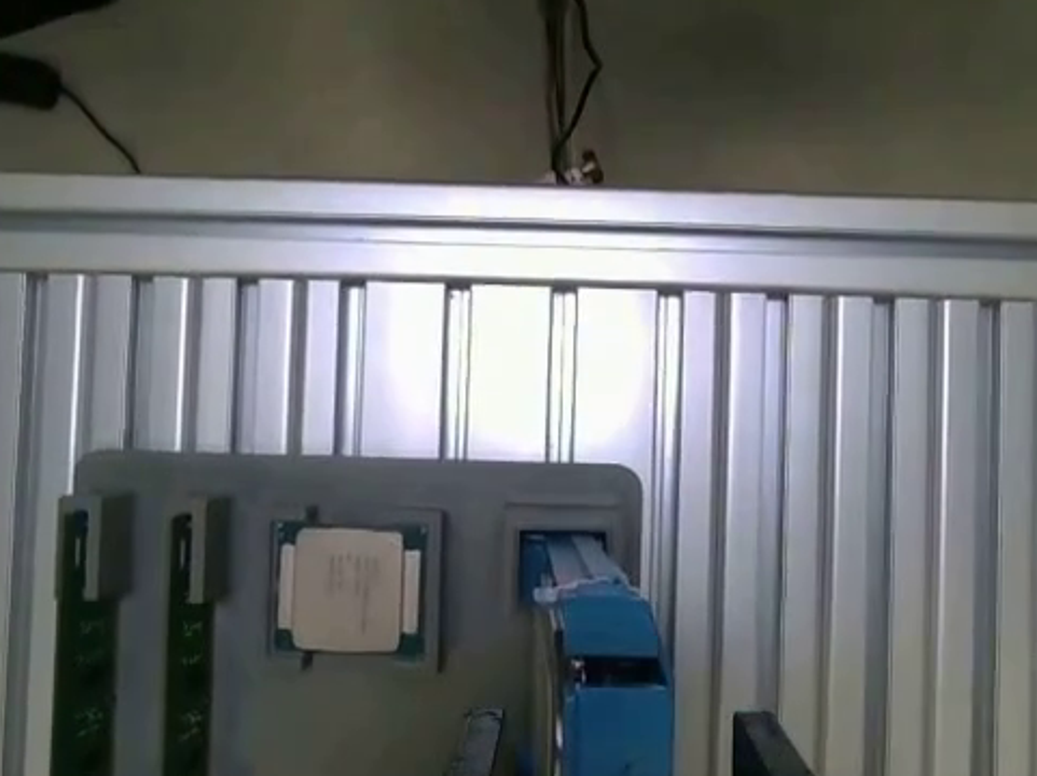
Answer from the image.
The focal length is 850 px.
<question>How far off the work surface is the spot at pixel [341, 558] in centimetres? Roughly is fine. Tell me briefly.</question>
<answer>Measured up from the work surface, the spot at pixel [341, 558] is at 2 centimeters.</answer>
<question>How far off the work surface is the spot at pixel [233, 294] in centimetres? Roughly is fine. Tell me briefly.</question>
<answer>Measured up from the work surface, the spot at pixel [233, 294] is at 0 centimeters.</answer>
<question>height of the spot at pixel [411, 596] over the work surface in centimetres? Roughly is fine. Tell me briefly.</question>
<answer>Relative to the work surface, the height of the spot at pixel [411, 596] is 2 centimeters.</answer>
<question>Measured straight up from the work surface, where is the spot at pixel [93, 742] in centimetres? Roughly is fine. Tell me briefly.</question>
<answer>Measured up from the work surface, the spot at pixel [93, 742] is at 2 centimeters.</answer>
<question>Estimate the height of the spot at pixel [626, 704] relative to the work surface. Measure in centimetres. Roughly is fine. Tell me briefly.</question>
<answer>Measured up from the work surface, the spot at pixel [626, 704] is at 16 centimeters.</answer>
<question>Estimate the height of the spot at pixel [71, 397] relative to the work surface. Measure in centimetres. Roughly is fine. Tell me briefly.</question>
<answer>Measured up from the work surface, the spot at pixel [71, 397] is at 0 centimeters.</answer>
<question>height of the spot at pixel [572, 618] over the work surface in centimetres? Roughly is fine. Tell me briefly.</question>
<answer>Measured up from the work surface, the spot at pixel [572, 618] is at 16 centimeters.</answer>
